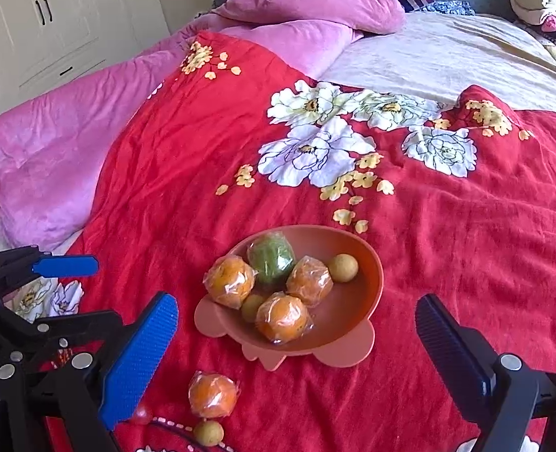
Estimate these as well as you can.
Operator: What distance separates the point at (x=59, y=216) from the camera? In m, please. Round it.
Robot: Its depth is about 0.39 m.
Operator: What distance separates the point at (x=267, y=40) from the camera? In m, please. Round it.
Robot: Its depth is about 0.54 m.
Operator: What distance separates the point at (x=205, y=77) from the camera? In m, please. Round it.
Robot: Its depth is about 0.45 m.
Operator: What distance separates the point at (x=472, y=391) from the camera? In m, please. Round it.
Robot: Its depth is about 0.06 m.
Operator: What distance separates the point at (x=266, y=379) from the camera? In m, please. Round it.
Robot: Its depth is about 0.23 m.
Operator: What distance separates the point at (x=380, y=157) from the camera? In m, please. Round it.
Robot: Its depth is about 0.37 m.
